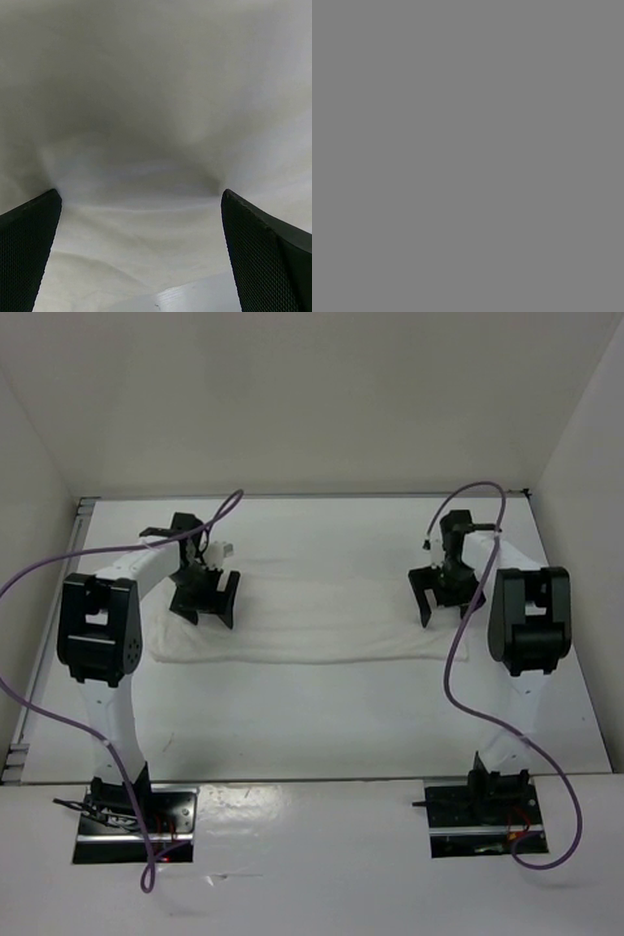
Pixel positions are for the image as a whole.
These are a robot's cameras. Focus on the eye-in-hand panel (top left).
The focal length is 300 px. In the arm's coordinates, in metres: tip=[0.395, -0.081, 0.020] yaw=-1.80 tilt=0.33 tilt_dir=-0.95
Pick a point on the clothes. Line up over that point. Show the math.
Clothes: pixel (150, 90)
Where the gripper would land: (136, 187)
Offset right in the picture: about 0.007 m
Offset up in the picture: about 0.054 m
Picture right, in the arm's axes = (cos(yaw), sin(yaw)) = (cos(-1.80), sin(-1.80)) = (-0.227, -0.974)
Picture up, in the arm's axes = (-sin(yaw), cos(yaw)) = (0.974, -0.227)
Move = offset right * picture right + offset up * picture up = 0.007 * (-0.227, -0.974) + 0.054 * (0.974, -0.227) = (0.051, -0.019) m
New position = tip + move = (0.395, -0.081) + (0.051, -0.019) = (0.446, -0.100) m
Length of the move = sqrt(0.051^2 + (-0.019)^2) = 0.054 m
Lined up before the move (within 0.02 m)? 0.054 >= 0.02, so no
